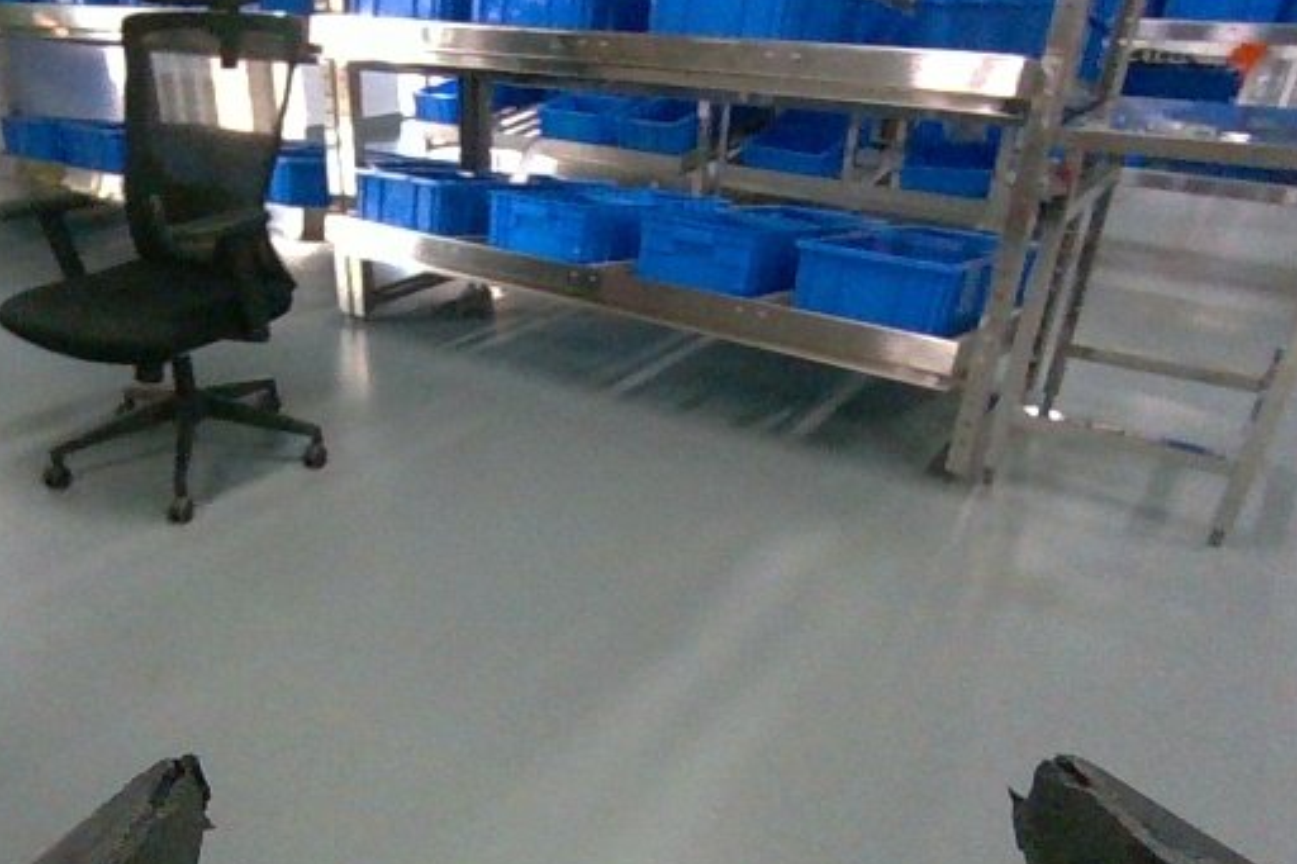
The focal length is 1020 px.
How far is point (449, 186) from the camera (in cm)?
277.4
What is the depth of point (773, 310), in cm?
232.1
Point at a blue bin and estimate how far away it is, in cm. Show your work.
Pixel: (915, 279)
Opposite edges: (801, 259), (986, 289)
Size in pixels = sqrt((986 - 801)^2 + (289 - 259)^2) = 187 px
True size: about 41.2 cm
Distance from the camera = focal length * true size / size in pixels = 1020 * 41.2 / 187 = 224.7 cm
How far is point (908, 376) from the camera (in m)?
2.201
